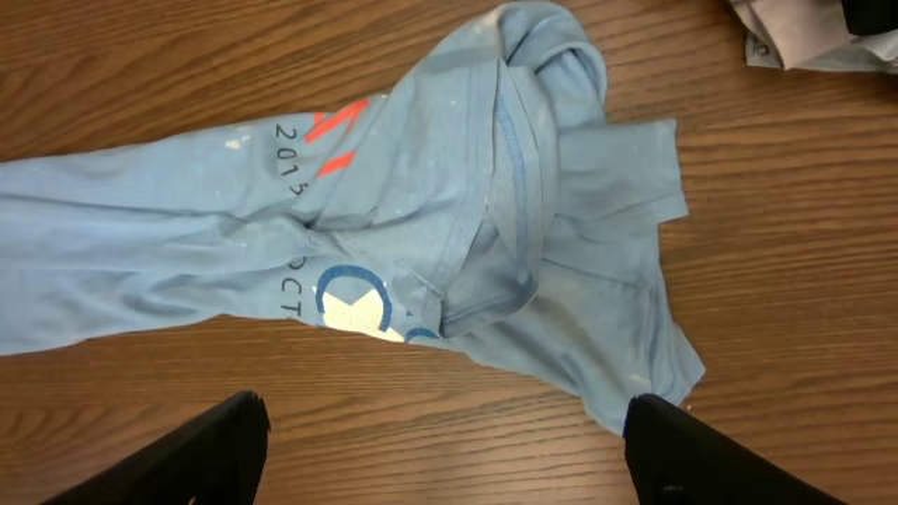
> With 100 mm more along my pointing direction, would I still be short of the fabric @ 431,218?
yes
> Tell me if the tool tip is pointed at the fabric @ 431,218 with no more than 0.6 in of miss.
no
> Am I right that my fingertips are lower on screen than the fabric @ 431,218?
yes
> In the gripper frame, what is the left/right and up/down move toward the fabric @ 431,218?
left by 10 mm, down by 30 mm
